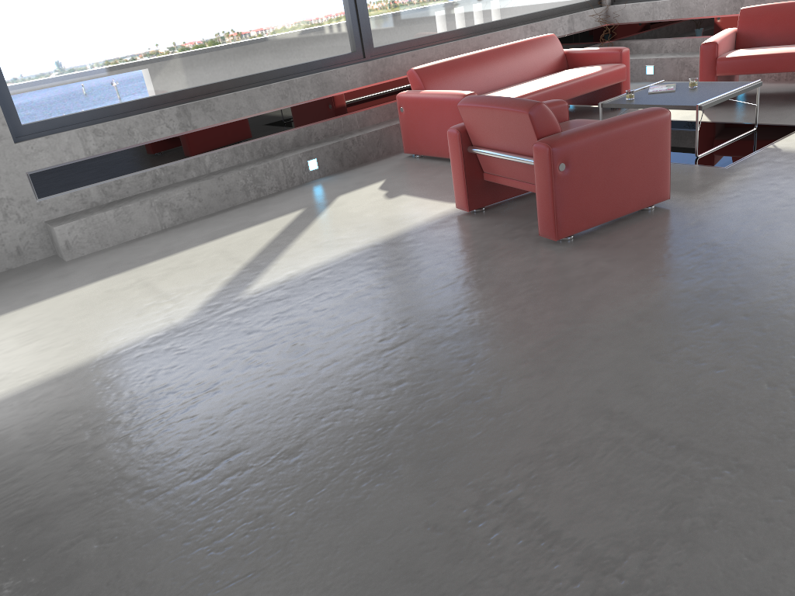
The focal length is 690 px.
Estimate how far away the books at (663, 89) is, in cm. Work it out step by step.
Edges: (648, 89), (675, 87)
Physical span ≈ 25.3 cm
Span in pixels = sqrt((675 - 648)^2 + (89 - 87)^2) = 27 px
Distance = focal length * physical span / span in pixels = 690 * 25.3 / 27 = 646.6 cm
